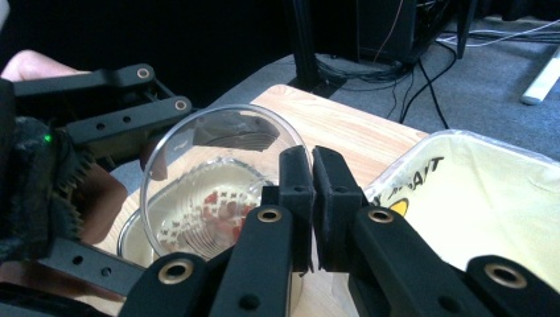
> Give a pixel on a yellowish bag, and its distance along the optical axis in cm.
476,198, 25.7cm
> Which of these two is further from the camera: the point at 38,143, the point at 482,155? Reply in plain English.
Of the point at 38,143 and the point at 482,155, the more distant from the viewpoint is the point at 482,155.
